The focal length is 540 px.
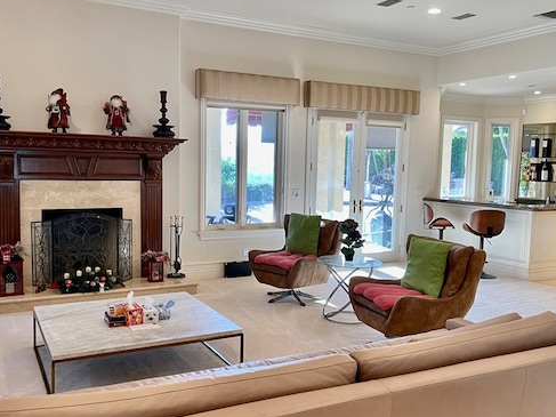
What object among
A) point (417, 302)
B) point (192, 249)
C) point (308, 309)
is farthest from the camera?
point (192, 249)

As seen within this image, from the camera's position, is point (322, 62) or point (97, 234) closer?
point (97, 234)

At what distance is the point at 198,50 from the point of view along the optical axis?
6.42 metres

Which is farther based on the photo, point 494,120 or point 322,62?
point 494,120

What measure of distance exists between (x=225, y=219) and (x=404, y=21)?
3.28 meters

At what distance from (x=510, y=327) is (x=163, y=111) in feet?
14.5

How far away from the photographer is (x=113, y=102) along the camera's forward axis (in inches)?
223

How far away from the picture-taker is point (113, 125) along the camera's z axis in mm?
5631

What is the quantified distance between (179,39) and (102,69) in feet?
3.26

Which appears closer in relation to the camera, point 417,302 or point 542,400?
point 542,400

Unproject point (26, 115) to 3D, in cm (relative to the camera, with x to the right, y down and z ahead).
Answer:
(-255, -94, 545)

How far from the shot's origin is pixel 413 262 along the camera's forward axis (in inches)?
170

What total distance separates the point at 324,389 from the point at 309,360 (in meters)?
0.13

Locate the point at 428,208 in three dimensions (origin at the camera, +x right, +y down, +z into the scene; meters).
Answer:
(2.17, 0.00, 7.74)

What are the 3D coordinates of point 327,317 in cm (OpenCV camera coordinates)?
(47, 103, 509)

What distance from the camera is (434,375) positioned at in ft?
6.87

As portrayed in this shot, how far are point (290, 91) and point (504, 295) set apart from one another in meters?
3.57

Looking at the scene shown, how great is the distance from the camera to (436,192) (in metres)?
8.48

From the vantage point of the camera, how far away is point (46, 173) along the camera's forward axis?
544cm

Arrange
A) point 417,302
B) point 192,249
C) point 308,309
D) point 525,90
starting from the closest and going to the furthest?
point 417,302
point 308,309
point 192,249
point 525,90

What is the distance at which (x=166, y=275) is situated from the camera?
6.03 meters

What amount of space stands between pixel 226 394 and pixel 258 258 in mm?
3897

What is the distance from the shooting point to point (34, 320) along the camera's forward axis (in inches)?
156
